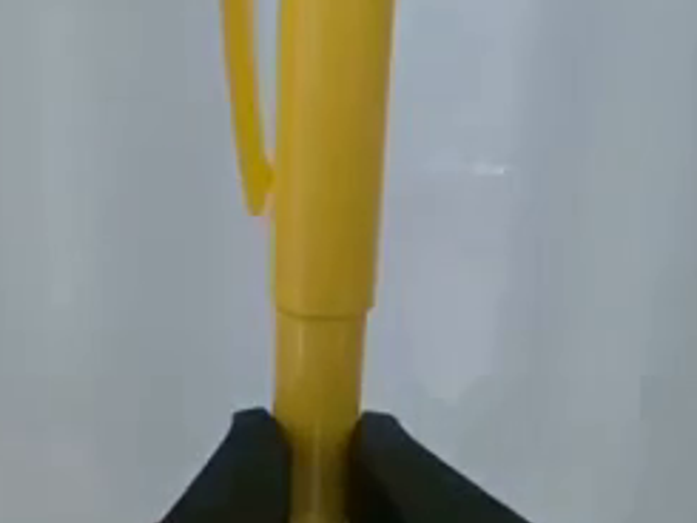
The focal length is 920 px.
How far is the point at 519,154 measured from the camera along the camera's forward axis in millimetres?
209

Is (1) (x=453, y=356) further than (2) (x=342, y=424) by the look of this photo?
Yes

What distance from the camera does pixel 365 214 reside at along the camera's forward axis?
0.088 m

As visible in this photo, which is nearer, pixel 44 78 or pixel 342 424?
pixel 342 424

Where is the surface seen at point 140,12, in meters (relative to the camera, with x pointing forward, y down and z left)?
(0.201, -0.055, 0.046)

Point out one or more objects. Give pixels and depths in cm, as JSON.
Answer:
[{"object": "thin barrel", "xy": [314, 365], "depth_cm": 9.0}, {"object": "yellow marker", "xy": [337, 69], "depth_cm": 8.2}, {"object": "white tray", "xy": [89, 211], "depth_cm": 20.9}]

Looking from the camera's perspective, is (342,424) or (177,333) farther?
(177,333)

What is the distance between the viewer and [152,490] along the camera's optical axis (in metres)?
0.225

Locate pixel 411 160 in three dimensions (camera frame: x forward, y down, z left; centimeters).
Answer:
(20.9, -2.2, -1.3)

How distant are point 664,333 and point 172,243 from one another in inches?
4.49

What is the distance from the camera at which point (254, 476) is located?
8.5 cm

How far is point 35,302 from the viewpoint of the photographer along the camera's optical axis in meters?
0.214

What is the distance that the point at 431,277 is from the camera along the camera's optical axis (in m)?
0.214

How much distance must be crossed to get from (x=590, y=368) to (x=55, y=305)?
12.6 centimetres

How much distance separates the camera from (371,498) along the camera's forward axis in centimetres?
8.7

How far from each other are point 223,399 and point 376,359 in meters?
0.038

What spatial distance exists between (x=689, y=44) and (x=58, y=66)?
13.6cm

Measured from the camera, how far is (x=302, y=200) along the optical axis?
86 mm
